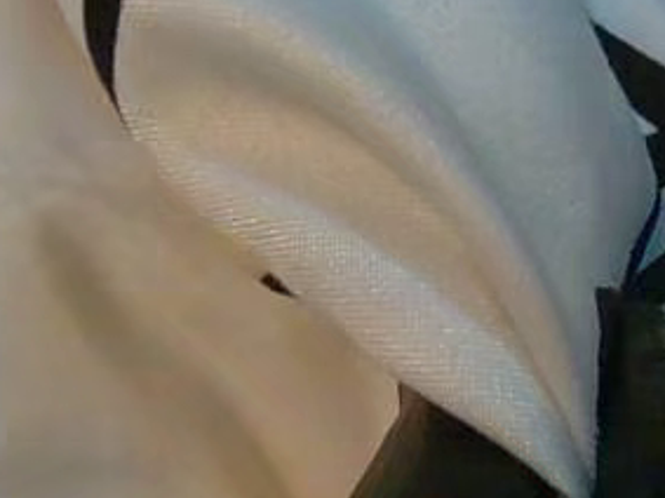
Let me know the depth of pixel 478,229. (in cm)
Roughly 6.8 cm.

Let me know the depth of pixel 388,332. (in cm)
Roughly 6.8 cm.

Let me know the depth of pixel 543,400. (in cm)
Roughly 6.4 cm.

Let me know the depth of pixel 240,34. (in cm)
Roughly 7.9 cm.

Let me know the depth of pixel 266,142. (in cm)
Roughly 7.9 cm.

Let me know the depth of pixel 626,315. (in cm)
Roughly 7.4 cm.

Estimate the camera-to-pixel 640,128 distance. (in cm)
Roughly 9.3 cm.

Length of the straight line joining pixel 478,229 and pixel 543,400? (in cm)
Roughly 1.3 cm.

